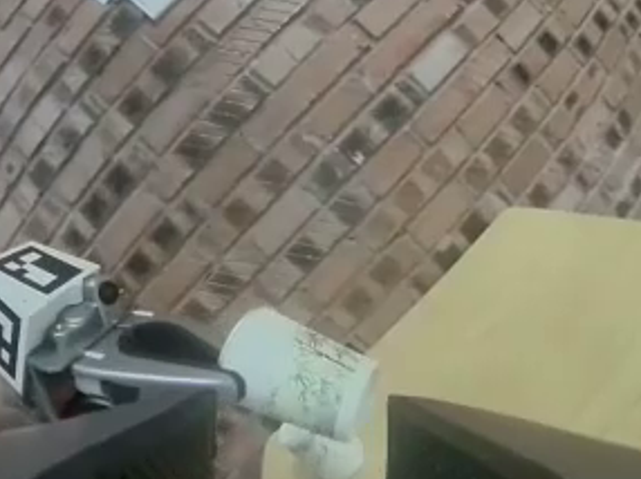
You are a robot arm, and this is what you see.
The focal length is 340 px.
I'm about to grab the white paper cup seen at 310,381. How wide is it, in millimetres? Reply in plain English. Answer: Side to side, the width of the white paper cup seen at 310,381 is about 59 millimetres.
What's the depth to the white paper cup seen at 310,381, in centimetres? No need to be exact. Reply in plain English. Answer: Seen from the camera, the white paper cup seen at 310,381 lies at a depth of 19 centimetres.
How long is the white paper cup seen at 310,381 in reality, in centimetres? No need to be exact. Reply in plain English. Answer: Lengthwise, the white paper cup seen at 310,381 comes in at around 9 centimetres.
